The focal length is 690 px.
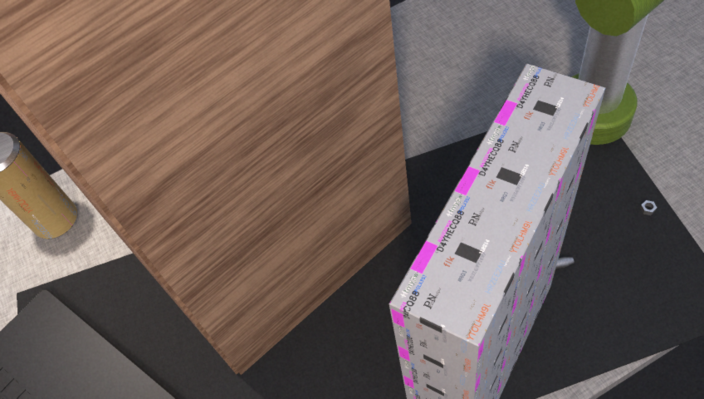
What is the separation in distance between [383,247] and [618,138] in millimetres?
281

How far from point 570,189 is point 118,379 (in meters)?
0.454

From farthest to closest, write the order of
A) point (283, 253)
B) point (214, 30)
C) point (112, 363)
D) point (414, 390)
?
point (112, 363), point (283, 253), point (414, 390), point (214, 30)

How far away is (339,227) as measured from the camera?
61.9cm

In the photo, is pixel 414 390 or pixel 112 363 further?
pixel 112 363

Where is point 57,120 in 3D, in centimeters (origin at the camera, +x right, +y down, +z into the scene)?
(-14.7, -4.0, 34.5)

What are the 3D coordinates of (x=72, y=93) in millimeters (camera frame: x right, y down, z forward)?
(-138, -52, 341)

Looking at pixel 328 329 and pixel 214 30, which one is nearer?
pixel 214 30

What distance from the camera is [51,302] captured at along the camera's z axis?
28.13 inches

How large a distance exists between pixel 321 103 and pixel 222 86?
9.6cm

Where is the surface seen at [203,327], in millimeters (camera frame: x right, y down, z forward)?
(-120, 104, 561)

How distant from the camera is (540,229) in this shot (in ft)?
1.317

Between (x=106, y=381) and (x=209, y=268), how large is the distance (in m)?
0.228

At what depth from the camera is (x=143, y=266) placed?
73.8 cm

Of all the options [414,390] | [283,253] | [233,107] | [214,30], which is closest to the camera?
[214,30]

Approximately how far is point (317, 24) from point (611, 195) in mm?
416

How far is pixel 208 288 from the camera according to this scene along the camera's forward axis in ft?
1.741

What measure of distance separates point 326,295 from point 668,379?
0.921 metres

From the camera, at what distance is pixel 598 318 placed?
2.120 feet

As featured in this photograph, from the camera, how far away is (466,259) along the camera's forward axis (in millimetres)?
375

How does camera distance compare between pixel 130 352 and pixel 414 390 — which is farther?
pixel 130 352

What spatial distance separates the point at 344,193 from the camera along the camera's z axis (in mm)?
589

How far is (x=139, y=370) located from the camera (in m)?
0.662
